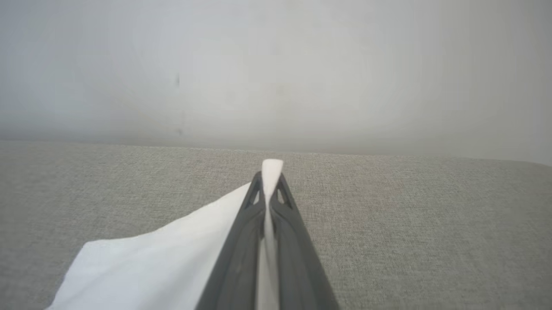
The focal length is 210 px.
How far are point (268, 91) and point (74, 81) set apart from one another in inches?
10.04

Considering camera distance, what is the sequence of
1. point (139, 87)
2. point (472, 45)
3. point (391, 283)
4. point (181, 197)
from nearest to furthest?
point (391, 283), point (181, 197), point (472, 45), point (139, 87)

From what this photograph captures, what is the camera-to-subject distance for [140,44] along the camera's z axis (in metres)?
0.229

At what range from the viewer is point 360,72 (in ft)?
0.794

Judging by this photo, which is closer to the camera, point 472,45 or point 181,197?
point 181,197

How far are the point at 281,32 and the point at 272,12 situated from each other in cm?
1.9

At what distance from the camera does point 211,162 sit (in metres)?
0.170

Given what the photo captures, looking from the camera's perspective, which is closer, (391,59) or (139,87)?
(391,59)

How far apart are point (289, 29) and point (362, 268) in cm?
22.6

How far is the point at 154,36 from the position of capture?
222mm

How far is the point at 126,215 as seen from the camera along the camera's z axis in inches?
5.30

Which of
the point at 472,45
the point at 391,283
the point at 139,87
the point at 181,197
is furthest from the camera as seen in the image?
the point at 139,87

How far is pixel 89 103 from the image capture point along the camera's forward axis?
287mm

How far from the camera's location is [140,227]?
12.9cm

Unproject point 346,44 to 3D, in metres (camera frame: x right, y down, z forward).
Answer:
(0.075, -0.134, 0.221)

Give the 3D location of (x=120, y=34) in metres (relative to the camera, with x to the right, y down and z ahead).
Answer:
(-0.170, -0.148, 0.221)

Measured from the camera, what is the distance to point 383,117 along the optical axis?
285mm

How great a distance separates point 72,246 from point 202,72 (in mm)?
213

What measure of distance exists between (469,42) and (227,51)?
0.262 meters

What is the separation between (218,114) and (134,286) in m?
0.233

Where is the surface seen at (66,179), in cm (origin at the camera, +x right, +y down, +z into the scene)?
(-16.6, 0.8, 15.9)

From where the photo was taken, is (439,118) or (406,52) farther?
(439,118)

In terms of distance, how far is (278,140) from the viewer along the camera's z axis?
322mm
